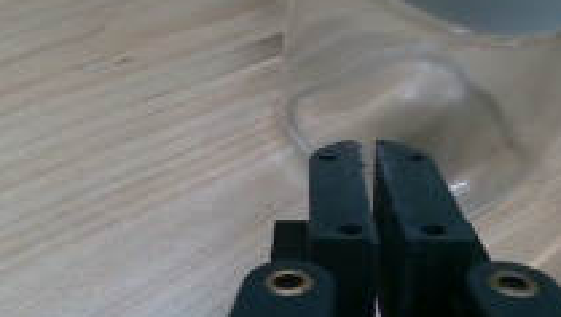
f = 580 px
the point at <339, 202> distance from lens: 92 millimeters
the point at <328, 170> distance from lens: 111 millimeters
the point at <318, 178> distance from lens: 105 millimeters
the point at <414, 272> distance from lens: 79 millimeters
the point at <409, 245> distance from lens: 79 millimeters
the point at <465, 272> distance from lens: 79 millimeters
